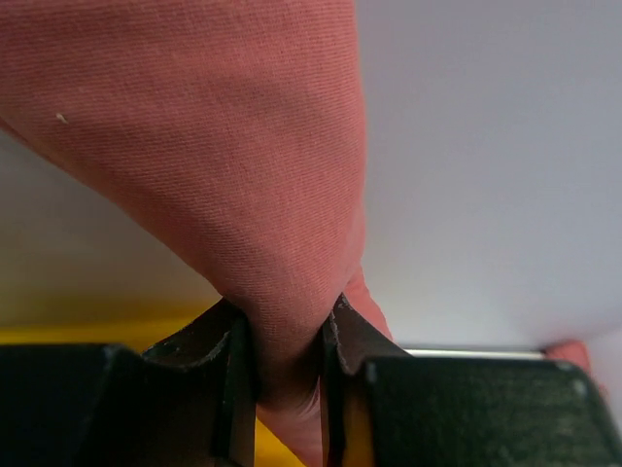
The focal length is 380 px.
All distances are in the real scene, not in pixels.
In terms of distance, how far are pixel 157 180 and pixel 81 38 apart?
30 mm

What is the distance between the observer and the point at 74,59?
0.239 feet

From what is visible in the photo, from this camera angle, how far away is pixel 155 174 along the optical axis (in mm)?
82

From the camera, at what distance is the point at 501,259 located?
0.982ft

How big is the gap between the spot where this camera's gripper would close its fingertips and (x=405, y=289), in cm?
19.6

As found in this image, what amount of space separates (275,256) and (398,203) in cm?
12.5

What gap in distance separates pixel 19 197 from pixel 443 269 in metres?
0.271

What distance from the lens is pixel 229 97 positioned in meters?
0.080

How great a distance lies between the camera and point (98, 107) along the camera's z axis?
0.249 ft

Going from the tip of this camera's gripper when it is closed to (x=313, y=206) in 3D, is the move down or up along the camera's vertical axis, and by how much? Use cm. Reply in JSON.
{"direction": "up", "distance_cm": 2.5}

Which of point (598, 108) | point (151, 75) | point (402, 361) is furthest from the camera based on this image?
point (598, 108)

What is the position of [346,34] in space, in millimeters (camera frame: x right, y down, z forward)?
(9, -47, 88)

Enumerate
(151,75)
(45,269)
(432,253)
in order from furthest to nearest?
(432,253) → (45,269) → (151,75)

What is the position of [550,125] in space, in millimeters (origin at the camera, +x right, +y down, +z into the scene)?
(107, -49, 167)

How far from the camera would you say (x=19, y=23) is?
0.069m

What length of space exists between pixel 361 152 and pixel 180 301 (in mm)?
213

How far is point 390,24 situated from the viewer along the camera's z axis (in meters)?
0.113

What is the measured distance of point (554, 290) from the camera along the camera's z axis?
41.2cm

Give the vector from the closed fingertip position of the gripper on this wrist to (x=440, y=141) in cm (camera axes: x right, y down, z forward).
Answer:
(6.2, -5.8, 1.4)

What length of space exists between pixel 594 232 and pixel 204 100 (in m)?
0.317

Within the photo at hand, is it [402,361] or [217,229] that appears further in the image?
[217,229]

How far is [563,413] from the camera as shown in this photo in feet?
0.103

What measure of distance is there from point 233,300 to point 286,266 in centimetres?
1.7

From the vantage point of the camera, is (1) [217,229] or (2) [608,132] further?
(2) [608,132]

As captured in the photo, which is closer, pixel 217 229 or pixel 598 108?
pixel 217 229

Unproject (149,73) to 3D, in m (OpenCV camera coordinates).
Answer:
(-0.032, -0.032, 0.075)

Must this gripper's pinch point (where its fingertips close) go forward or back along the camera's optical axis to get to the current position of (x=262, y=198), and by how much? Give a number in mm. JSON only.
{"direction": "back", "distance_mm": 61}
